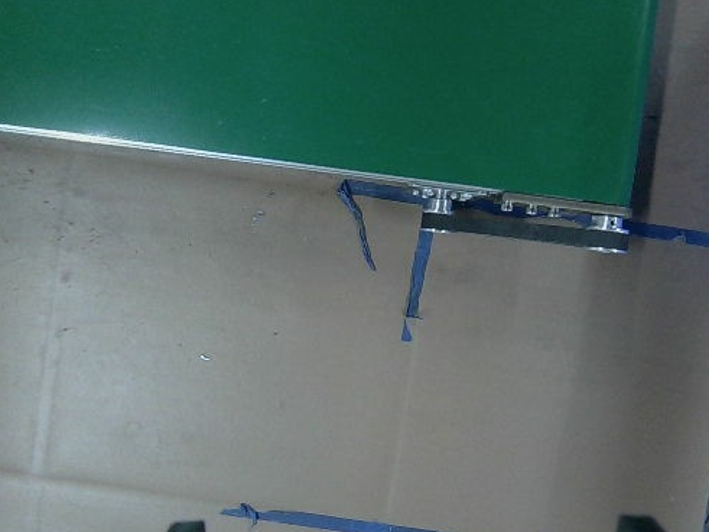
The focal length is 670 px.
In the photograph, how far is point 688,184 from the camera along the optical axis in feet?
1.557

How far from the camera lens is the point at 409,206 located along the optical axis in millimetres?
474

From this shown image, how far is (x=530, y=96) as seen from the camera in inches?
15.83

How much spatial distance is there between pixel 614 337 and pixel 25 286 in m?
0.419

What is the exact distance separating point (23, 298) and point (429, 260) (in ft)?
0.942

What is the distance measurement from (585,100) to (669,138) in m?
0.111

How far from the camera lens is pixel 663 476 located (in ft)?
1.571

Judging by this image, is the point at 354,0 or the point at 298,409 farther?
the point at 298,409

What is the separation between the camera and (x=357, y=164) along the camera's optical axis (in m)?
0.401

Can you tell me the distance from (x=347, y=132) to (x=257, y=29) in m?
0.080

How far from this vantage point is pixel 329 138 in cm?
40.2

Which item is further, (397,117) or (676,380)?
(676,380)

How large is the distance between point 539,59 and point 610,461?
0.284 metres

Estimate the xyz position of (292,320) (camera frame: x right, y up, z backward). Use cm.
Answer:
(-4.4, -3.8, -47.5)

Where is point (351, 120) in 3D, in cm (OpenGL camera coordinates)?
(-0.2, 8.6, -40.2)

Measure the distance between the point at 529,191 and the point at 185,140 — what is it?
20.6 cm

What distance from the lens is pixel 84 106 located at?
1.317 ft

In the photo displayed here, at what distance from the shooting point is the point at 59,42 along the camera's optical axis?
0.402 meters

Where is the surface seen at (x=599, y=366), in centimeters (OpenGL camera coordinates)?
(17.5, -7.2, -47.7)

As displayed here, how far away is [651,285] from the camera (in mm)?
476
